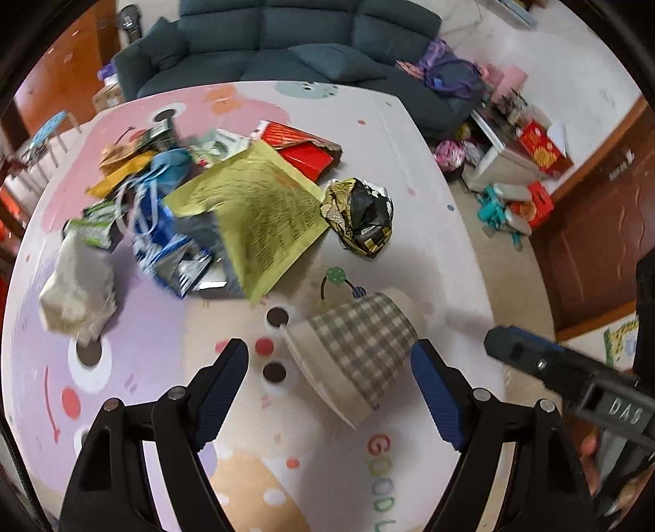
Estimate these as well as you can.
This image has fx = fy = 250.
How far away does the yellow-green bag at pixel (x=254, y=213) sit from the point where this was shot, in mm? No need to be exact. Number only.
=> 145
Estimate the real-world distance between the crumpled black-and-gold wrapper at pixel (x=360, y=216) and the red box at pixel (x=303, y=151). (Unit: mm) No need to be exact. Number only.
=> 105
Please give distance of the yellow-green bag at pixel (x=254, y=213) from the checked fabric basket at pixel (x=351, y=348). (Unit: mm) No need to be exact. Number only.
=> 103
Tell which is farther away: the crumpled black-and-gold wrapper at pixel (x=360, y=216) or the cartoon-print floor mat at pixel (x=409, y=163).
=> cartoon-print floor mat
From the camera, how far is the checked fabric basket at pixel (x=351, y=348), in mm? No need to be exact. Number only.
=> 155
